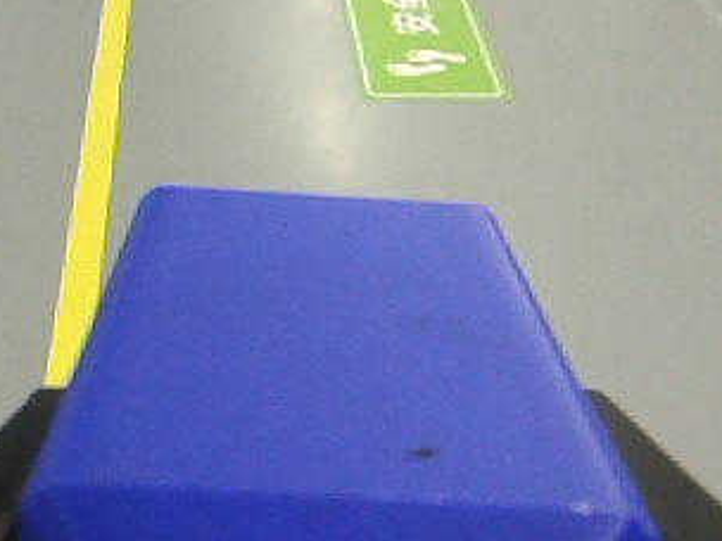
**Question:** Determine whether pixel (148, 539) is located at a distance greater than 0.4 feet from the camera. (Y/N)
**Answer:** N

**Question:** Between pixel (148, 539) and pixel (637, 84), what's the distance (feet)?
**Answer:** 7.5 feet

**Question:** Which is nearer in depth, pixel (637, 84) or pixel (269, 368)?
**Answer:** pixel (269, 368)

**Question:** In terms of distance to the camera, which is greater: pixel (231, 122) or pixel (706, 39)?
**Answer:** pixel (706, 39)

